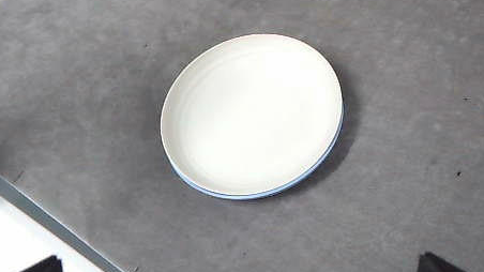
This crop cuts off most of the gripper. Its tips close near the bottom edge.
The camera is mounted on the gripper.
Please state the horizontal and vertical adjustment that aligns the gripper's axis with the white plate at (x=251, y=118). It's 1.2 centimetres right and 8.7 centimetres down in the gripper's frame.
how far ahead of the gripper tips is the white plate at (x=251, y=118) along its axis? The white plate at (x=251, y=118) is 41.6 centimetres ahead.
